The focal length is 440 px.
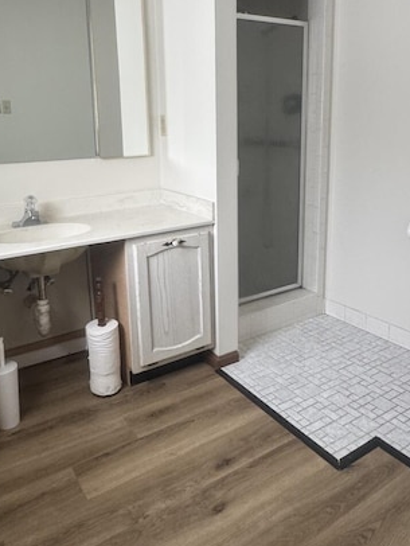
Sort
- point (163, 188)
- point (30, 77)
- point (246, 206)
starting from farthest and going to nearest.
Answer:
point (246, 206)
point (163, 188)
point (30, 77)

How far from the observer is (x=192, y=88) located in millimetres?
2144

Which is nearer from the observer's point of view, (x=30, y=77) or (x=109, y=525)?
(x=109, y=525)

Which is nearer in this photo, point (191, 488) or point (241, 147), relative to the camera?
point (191, 488)

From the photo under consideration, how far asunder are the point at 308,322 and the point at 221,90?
1613 millimetres

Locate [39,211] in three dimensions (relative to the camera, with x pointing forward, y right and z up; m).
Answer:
(2.26, -0.84, 0.33)

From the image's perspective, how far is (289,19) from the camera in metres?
2.59

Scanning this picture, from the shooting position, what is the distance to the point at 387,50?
220cm

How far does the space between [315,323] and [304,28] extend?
1.87 meters

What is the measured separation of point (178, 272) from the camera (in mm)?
2212

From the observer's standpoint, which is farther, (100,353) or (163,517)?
(100,353)

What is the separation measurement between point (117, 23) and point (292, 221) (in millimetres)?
1648

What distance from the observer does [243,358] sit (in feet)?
8.33

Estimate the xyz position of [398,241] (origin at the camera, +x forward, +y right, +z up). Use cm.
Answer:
(245, 109, 20)

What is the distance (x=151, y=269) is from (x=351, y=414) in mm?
1108

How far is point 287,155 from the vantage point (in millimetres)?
2911

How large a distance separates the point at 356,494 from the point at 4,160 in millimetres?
2059

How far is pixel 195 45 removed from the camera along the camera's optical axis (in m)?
2.05

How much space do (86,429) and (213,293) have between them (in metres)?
0.86

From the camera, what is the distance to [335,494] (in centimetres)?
166

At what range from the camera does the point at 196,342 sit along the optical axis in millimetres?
2384

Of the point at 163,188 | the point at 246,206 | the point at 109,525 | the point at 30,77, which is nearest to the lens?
the point at 109,525

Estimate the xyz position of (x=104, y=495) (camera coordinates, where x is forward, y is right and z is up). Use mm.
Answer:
(1704, -350, -759)
